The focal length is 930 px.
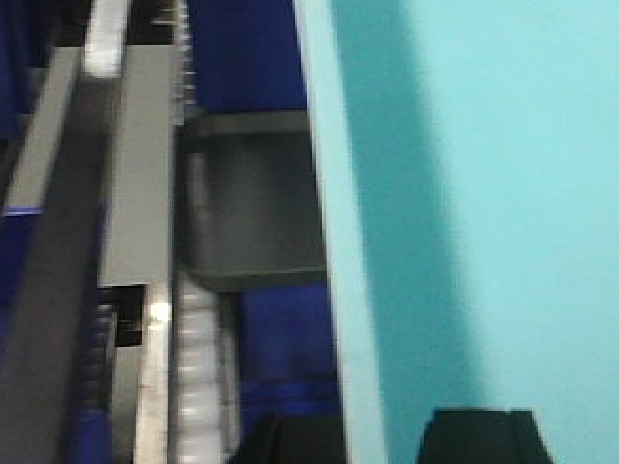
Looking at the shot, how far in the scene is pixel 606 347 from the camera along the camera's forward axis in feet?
0.627

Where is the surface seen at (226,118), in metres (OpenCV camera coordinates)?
(-0.069, -0.094, 0.774)

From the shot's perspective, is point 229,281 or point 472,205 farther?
point 229,281

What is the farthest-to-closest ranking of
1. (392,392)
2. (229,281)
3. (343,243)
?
(229,281)
(392,392)
(343,243)

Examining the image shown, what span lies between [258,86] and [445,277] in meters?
0.597

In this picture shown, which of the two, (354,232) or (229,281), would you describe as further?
(229,281)

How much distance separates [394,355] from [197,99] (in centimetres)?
61.7

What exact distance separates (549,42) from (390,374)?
92 millimetres

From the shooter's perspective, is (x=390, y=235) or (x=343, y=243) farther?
(x=390, y=235)

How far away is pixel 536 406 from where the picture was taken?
0.186 metres

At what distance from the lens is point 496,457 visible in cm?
9.9

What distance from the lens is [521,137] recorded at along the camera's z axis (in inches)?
8.55

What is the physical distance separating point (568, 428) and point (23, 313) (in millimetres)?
464

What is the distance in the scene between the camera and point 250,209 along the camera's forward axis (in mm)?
694

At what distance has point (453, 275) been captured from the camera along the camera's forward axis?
0.202m

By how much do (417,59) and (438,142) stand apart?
2.4 cm

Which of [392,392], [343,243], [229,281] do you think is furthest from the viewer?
[229,281]

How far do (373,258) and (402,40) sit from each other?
0.059 meters

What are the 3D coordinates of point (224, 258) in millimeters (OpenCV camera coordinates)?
(-58, 18, 640)

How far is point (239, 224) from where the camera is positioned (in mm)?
677

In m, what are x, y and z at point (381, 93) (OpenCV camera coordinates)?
(0.018, -0.034, 0.227)

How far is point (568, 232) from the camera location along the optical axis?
8.06 inches

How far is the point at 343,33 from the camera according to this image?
23.6 centimetres
